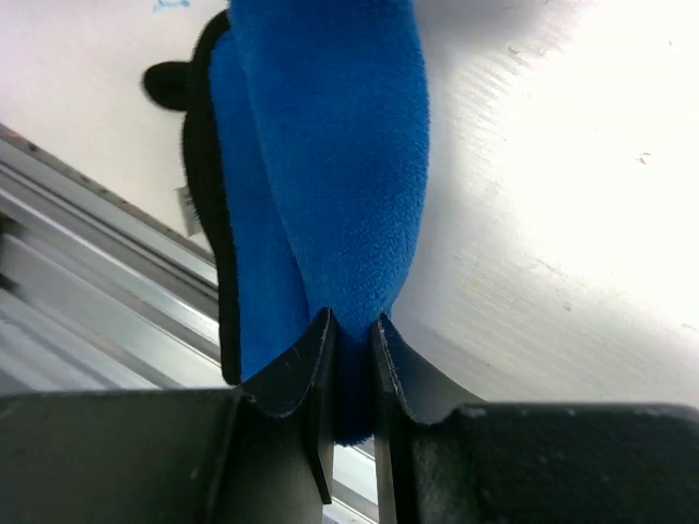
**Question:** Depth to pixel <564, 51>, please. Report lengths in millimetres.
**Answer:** 143 mm

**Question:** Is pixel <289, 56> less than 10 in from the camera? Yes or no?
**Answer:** Yes

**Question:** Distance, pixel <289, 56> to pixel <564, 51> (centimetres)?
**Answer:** 9 cm

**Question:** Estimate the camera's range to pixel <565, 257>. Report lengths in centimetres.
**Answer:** 16 cm

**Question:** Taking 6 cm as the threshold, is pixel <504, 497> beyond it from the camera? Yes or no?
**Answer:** No

